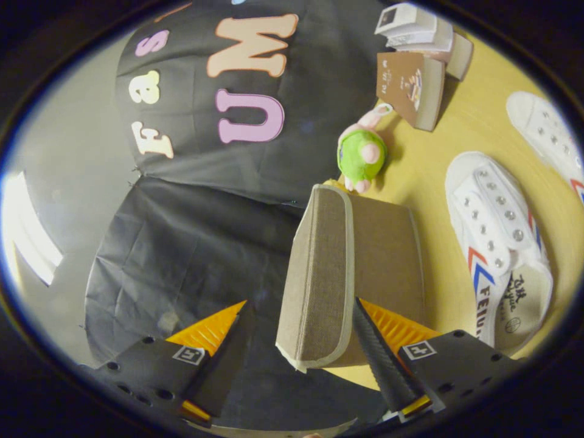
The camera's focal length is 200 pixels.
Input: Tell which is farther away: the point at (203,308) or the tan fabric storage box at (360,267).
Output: the point at (203,308)
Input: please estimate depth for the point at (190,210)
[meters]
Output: 1.009 m
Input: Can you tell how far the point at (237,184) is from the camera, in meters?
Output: 1.080 m
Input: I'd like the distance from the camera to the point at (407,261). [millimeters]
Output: 234 mm
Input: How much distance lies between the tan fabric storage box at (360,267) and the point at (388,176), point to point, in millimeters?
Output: 297 mm
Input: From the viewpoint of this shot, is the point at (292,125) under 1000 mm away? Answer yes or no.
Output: yes
